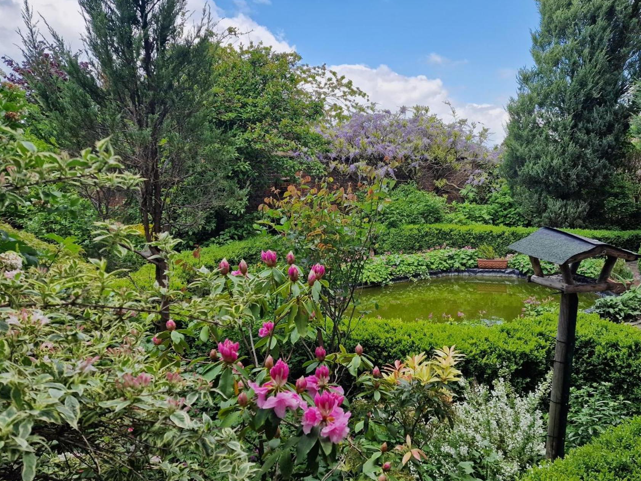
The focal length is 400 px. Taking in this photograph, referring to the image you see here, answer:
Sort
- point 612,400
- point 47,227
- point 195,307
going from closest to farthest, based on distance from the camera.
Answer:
point 195,307 → point 612,400 → point 47,227

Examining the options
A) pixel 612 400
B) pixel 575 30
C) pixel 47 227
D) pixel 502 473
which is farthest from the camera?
pixel 575 30

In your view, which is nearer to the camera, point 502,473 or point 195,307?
point 195,307

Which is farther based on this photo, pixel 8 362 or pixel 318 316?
pixel 318 316

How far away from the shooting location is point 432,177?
588 inches

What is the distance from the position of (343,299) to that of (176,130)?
3176 mm

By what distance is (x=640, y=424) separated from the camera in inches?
86.0

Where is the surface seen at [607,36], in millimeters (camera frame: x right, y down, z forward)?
(7963, -5643, 10814)

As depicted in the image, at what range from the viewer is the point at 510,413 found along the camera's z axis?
2609mm

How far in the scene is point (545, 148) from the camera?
37.6 feet

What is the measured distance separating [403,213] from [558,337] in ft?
31.2

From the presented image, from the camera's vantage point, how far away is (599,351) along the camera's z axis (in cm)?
339

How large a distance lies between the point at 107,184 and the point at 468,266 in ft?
30.6

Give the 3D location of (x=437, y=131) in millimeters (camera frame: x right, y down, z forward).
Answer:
(4276, -3955, 14514)

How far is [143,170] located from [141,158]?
0.14 meters

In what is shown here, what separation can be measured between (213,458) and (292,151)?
9852mm

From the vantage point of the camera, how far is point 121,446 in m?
1.67

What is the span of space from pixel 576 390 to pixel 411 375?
2.37 meters

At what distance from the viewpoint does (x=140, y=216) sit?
9081mm

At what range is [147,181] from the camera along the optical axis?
490 centimetres

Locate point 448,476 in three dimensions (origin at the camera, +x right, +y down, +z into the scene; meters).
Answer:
(0.76, 1.40, 2.28)

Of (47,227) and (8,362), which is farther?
(47,227)

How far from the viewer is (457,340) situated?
11.6ft
